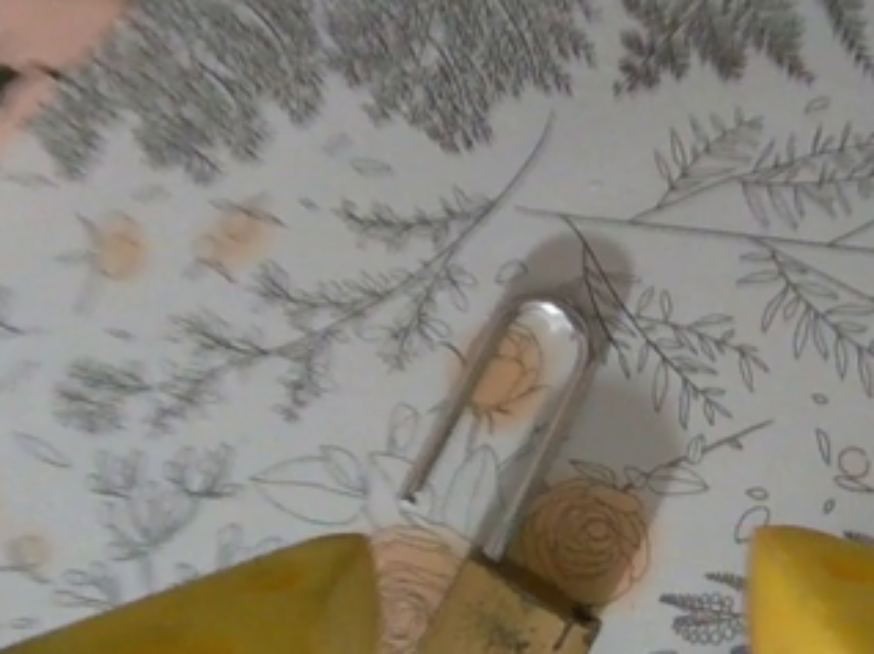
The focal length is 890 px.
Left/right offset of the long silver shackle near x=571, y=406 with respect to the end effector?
Right 0.4cm.

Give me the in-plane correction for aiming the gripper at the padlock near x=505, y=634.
Left 1.0cm / down 7.1cm.

